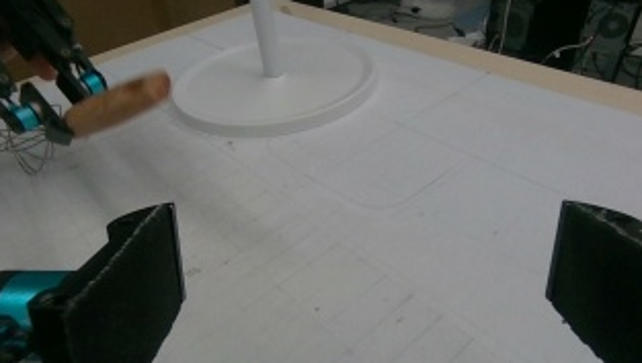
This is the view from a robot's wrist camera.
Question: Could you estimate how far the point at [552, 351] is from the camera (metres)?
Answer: 0.205 metres

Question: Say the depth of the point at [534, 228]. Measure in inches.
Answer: 10.6 inches

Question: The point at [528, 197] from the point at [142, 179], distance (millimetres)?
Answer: 286 millimetres

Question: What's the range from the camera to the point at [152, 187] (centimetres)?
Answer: 34.6 centimetres

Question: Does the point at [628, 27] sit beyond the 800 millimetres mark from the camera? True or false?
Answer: true

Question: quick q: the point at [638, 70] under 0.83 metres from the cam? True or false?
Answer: false

